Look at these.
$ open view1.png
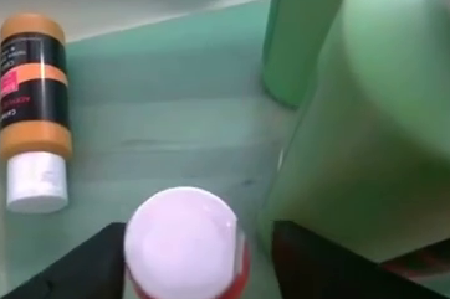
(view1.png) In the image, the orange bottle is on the left.
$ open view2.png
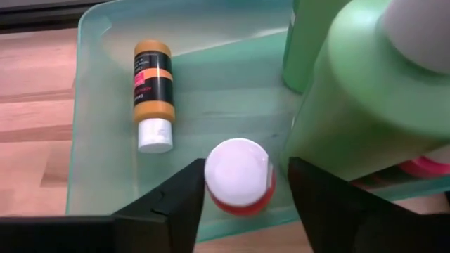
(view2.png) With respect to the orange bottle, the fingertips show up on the right side of the frame.
